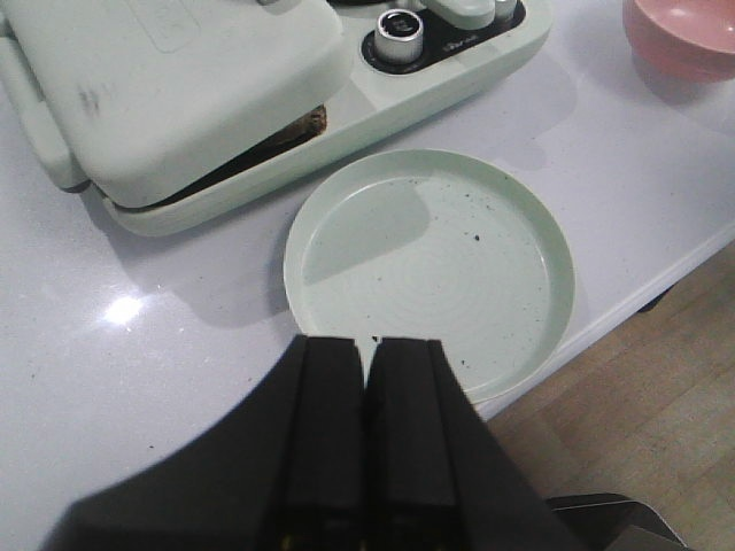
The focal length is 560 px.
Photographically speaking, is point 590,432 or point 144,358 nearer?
point 144,358

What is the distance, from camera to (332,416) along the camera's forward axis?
0.290ft

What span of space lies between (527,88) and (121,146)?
32.1cm

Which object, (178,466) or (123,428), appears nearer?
(178,466)

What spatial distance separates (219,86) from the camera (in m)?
0.30

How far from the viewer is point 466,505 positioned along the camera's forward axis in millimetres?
70

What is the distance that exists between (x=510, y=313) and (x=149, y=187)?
227 millimetres

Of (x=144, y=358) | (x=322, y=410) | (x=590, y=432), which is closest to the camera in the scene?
(x=322, y=410)

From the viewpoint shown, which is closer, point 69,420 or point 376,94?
point 69,420

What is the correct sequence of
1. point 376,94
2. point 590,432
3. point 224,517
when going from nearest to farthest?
1. point 224,517
2. point 376,94
3. point 590,432

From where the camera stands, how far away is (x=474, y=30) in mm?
407

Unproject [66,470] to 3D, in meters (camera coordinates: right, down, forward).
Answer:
(-0.165, 0.120, 0.310)

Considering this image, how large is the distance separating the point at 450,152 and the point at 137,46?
0.21 metres

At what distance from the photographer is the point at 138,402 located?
1.081 feet

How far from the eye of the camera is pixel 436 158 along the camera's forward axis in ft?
1.33

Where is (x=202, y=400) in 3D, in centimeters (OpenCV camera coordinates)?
(-9.7, 8.8, 33.2)

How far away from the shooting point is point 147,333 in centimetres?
35.1

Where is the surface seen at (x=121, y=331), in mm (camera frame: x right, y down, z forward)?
(-153, 50, 351)

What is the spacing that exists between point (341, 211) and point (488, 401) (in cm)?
15.8

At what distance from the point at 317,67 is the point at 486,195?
0.519 ft

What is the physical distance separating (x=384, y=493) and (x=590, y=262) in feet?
1.14

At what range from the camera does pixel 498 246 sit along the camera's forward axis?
38.4 cm

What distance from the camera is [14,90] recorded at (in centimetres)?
34.4
